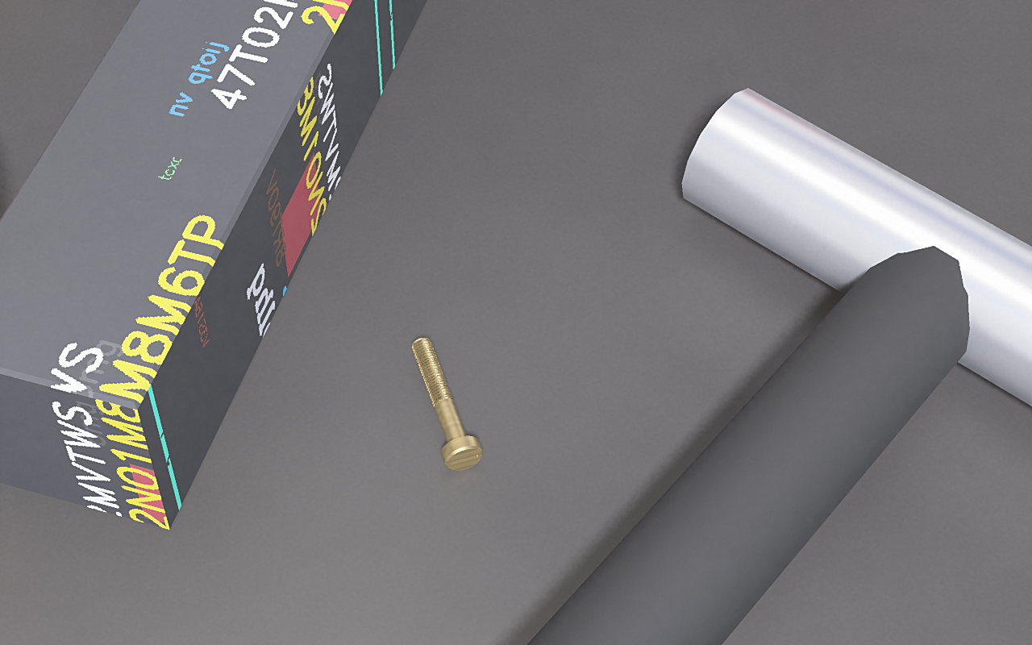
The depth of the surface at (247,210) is 13 in.
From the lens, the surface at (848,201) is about 14 in away.
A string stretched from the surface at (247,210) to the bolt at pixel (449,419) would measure 2 in.
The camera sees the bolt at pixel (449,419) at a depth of 13 in.
